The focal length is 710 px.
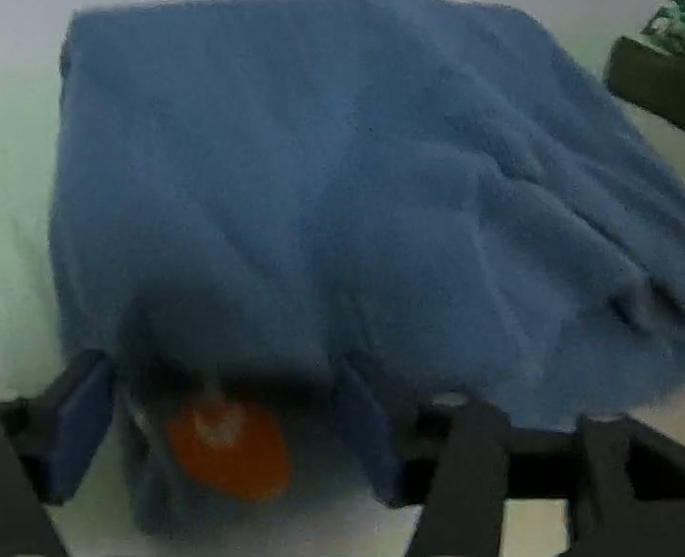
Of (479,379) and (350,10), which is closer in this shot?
(479,379)

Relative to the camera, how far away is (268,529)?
174mm

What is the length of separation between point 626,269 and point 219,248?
120mm

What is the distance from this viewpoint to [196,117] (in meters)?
0.19

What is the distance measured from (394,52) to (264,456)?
5.52 inches

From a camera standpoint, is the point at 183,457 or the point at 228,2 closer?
the point at 183,457

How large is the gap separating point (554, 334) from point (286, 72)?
112 mm

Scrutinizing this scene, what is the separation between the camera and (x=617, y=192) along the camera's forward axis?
0.23m

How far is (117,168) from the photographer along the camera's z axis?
0.18m

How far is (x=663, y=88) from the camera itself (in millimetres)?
390

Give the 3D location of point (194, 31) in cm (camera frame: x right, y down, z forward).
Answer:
(-4.7, -8.0, 21.7)

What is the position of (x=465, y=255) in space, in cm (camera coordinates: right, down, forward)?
(3.2, -0.6, 18.4)

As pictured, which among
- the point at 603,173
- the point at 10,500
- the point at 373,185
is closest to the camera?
the point at 10,500

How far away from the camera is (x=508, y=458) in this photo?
0.320 ft

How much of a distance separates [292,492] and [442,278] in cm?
6.5

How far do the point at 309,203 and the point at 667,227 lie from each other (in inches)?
5.13

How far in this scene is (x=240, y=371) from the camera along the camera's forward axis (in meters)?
0.16

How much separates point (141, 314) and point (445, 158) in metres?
0.10

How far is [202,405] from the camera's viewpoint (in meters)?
0.16

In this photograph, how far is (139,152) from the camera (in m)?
0.18

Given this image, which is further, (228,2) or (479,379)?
(228,2)

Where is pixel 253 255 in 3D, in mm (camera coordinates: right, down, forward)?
(-21, -5, 167)

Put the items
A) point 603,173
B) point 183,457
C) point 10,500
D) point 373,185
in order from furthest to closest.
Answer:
point 603,173 > point 373,185 > point 183,457 > point 10,500
